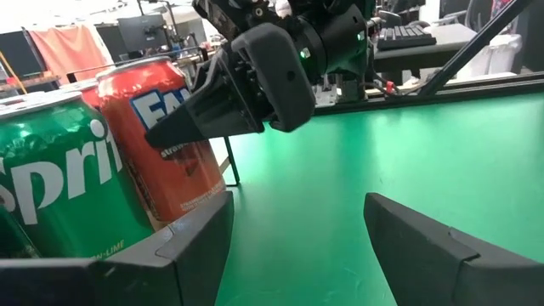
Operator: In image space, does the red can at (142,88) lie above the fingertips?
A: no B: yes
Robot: B
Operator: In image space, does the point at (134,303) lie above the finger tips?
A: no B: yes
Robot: A
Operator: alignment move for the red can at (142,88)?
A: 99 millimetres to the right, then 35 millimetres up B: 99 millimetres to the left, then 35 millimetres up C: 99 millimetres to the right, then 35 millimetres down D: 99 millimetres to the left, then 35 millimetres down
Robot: B
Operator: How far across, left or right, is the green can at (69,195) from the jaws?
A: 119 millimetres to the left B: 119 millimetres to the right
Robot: A
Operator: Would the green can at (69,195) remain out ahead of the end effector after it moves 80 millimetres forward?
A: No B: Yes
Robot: A
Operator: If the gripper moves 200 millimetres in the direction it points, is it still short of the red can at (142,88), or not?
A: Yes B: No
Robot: B
